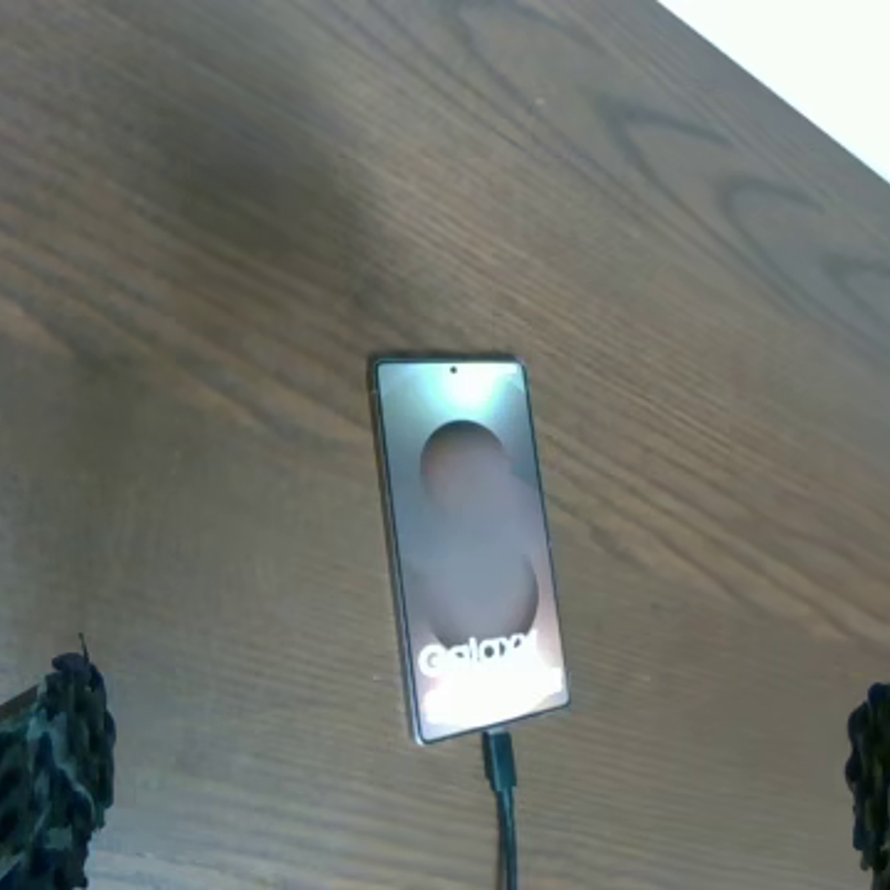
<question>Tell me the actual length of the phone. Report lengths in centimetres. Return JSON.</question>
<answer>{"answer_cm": 16.2}</answer>
